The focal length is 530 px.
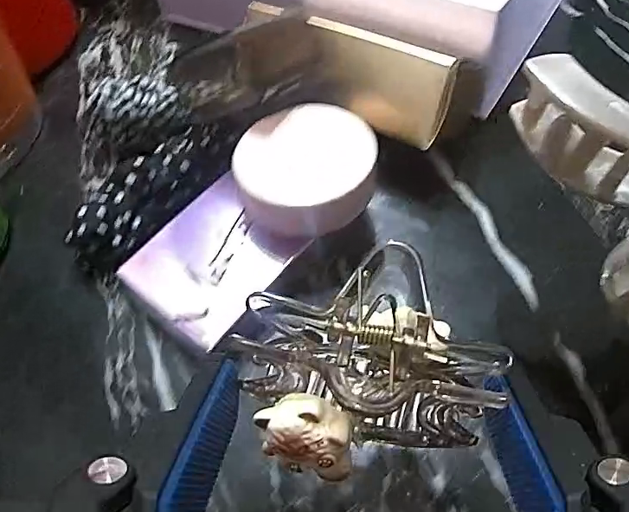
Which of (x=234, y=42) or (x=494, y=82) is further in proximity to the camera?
(x=494, y=82)

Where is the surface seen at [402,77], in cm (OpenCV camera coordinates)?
(3.4, -6.9, 19.6)

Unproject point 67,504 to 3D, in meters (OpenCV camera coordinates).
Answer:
(-0.039, 0.039, 0.070)

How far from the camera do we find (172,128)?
22.7cm

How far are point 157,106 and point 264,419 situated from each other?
0.527 ft

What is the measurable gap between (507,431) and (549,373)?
80 millimetres

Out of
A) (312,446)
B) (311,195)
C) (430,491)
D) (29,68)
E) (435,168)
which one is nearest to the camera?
(312,446)

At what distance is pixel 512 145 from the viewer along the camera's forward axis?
0.753ft

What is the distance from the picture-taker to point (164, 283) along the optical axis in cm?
18.1

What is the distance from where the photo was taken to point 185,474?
8.3cm

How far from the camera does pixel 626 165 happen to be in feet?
0.371

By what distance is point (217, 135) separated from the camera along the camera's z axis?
215 millimetres

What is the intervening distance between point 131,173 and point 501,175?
0.156 meters

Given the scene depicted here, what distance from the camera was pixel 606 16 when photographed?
0.975 ft

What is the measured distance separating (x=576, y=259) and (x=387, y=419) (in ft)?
0.418

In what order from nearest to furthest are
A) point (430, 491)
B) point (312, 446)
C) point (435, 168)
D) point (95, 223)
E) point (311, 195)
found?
point (312, 446) < point (430, 491) < point (311, 195) < point (95, 223) < point (435, 168)

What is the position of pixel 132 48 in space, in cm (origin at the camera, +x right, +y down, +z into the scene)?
(-11.7, -13.0, 30.6)

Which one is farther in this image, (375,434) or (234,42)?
(234,42)

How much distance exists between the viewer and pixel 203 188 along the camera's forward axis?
0.215 m

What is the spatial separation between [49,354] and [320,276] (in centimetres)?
11.0

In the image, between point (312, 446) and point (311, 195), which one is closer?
point (312, 446)

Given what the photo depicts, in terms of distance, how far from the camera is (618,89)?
0.251 m

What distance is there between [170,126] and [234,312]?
99 mm
